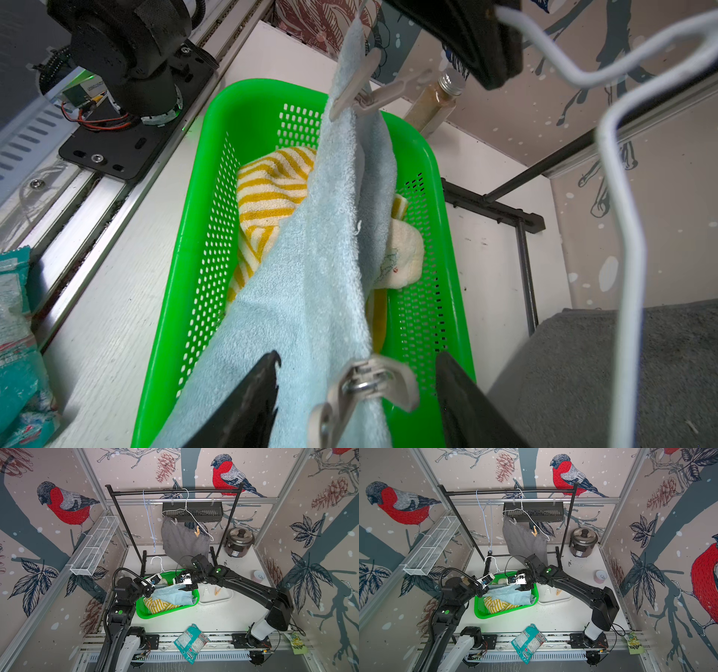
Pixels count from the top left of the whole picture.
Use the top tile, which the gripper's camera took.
Question: How far back from the lens is the light blue towel at x=322, y=252? Tell me briefly.
Answer: Approximately 6.6 inches.

Question: What's the hand-relative offset to the yellow-striped towel at x=267, y=186? Answer in a sentence.
Answer: It's 3.6 inches left, 0.2 inches up and 6.9 inches forward.

Question: how much left or right till im lined up with the light blue towel at x=322, y=252
Tell me briefly.
Answer: 0.9 inches left, more or less.

